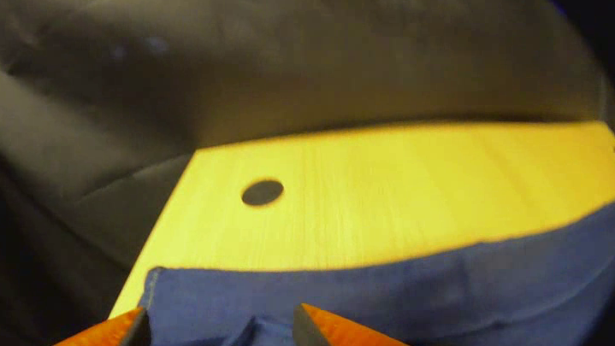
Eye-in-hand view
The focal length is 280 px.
Operator: distance camera the spot at <435, 334>
Give it in centimeters. Roughly is fine. Format: JSON
Robot: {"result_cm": 18}
Operator: what is distance of the spot at <207, 70> to the camera
Give it in centimeters. Roughly is fine. Format: JSON
Robot: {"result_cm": 35}
Operator: What distance is the spot at <423, 85> from the camera at (centimeters)? Roughly is fine. Format: JSON
Robot: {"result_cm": 39}
Operator: Hey, which is nearer the camera, the spot at <192, 69> or the spot at <371, 11>? Format: JSON
Robot: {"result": "spot at <371, 11>"}
Operator: Estimate depth: the spot at <342, 56>. Give it in centimeters. Roughly is fine. Format: JSON
Robot: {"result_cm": 35}
